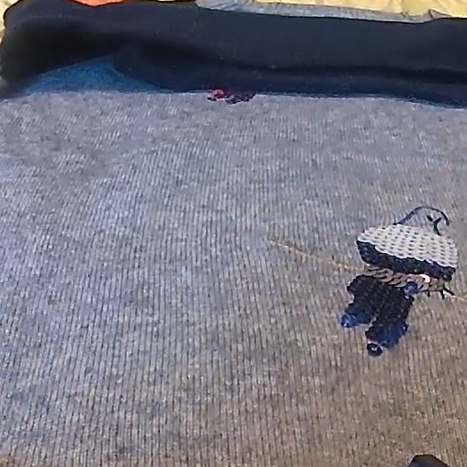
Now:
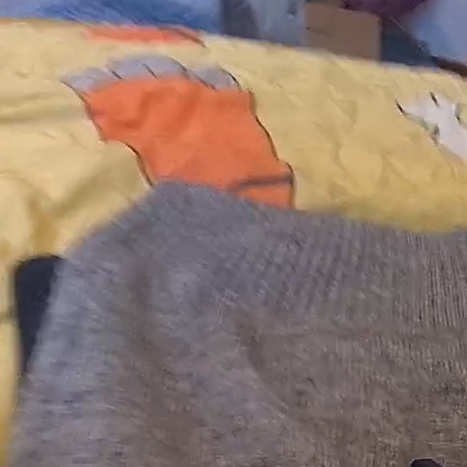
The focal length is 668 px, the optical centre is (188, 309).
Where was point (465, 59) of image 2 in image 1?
hidden
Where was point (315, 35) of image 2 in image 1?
hidden
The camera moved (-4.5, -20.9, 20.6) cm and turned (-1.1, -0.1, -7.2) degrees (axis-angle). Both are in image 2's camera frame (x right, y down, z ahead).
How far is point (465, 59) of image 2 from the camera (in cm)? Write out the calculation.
Same point in image 1: hidden, so can't triangulate
Depth ≈ 196.2 cm
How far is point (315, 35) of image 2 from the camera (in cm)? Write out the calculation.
Same point in image 1: hidden, so can't triangulate
Depth ≈ 156.4 cm
